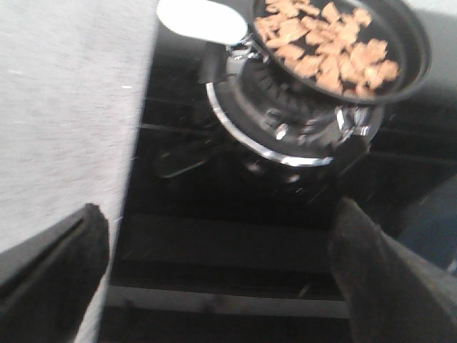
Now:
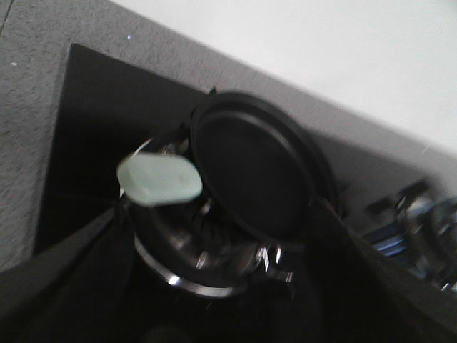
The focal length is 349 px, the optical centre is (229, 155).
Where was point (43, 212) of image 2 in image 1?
[148, 95]
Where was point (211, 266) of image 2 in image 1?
[292, 137]
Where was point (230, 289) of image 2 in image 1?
[315, 160]
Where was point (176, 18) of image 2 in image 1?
out of view
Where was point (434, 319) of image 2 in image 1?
on the gripper
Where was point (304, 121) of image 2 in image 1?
[418, 12]
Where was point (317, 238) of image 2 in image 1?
on the gripper
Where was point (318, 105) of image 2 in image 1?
out of view
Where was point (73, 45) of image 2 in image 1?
out of view
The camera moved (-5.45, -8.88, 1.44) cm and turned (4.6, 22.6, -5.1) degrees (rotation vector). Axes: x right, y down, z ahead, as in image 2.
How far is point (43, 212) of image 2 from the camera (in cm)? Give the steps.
Match in image 1: (148, 95)
Lens distortion: small
Without the rotation = (148, 95) rotated by (-4.6, -22.6, 5.1) degrees = (-13, 100)
Disparity in y = 100 - 212 = -112 px
Pixels from centre = 100 - 155 = -55 px
Depth = (focal length * move down - pixels from centre * move ahead) / disparity = (349 * (-8.88) - (-55) * 1.44) / (-112) = (-3099.12 - (-79.2)) / (-112) = -3019.92 / (-112) = 27.0 cm
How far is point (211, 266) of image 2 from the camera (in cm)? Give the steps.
Match in image 1: (292, 137)
Lens distortion: small
Without the rotation = (292, 137) rotated by (-4.6, -22.6, 5.1) degrees = (153, 165)
Disparity in y = 165 - 266 = -101 px
Pixels from centre = 165 - 155 = 10 px
Depth = (focal length * move down - pixels from centre * move ahead) / disparity = (349 * (-8.88) - 10 * 1.44) / (-101) = (-3099.12 - 14.4) / (-101) = -3113.52 / (-101) = 30.8 cm
